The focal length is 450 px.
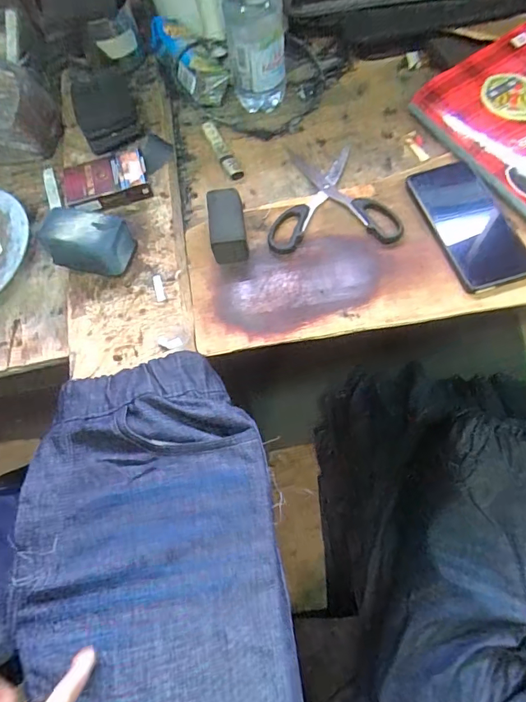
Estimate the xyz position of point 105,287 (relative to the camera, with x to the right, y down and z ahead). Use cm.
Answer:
(-16.8, -6.7, 49.0)

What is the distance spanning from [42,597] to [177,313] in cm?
27.2

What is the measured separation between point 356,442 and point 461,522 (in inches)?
19.31

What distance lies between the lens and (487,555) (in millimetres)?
583

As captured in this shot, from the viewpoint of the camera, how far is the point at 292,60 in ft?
2.023

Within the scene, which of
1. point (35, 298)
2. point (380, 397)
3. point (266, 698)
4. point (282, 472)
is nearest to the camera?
point (266, 698)

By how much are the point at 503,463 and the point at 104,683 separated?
52.2 cm

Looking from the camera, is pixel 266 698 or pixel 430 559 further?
pixel 430 559

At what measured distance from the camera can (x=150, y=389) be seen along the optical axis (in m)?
0.405

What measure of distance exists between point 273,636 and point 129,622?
0.112m

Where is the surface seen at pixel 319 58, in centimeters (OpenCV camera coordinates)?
(7.8, -39.8, 62.4)

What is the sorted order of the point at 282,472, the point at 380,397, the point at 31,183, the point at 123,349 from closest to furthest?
the point at 123,349 → the point at 31,183 → the point at 380,397 → the point at 282,472

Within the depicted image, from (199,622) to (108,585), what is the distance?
79 mm

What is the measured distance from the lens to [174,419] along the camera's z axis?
0.396 meters

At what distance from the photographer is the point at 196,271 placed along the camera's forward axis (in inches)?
19.64

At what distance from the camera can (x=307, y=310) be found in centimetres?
46.6

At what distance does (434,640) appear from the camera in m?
0.606

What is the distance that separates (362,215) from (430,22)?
0.974 feet

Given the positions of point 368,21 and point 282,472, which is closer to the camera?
point 368,21

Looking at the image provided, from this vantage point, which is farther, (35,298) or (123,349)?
(35,298)

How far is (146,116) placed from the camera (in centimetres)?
59.0

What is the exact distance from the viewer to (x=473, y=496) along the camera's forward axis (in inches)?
23.24

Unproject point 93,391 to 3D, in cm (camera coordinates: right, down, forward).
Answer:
(-15.9, 3.9, 42.9)
